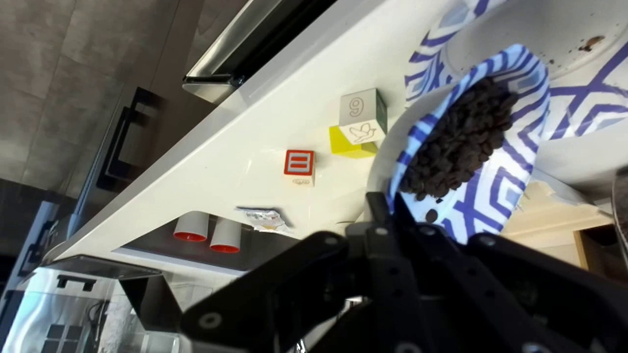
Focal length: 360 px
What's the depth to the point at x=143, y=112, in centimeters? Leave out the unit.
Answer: 87.1
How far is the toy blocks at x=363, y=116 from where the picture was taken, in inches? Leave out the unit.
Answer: 10.7
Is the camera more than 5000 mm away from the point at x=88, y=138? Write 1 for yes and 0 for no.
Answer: 0
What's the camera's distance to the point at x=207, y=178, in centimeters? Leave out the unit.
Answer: 46.6
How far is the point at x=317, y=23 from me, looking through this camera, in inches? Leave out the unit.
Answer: 10.1
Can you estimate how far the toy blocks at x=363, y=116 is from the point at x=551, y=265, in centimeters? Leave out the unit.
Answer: 18.4
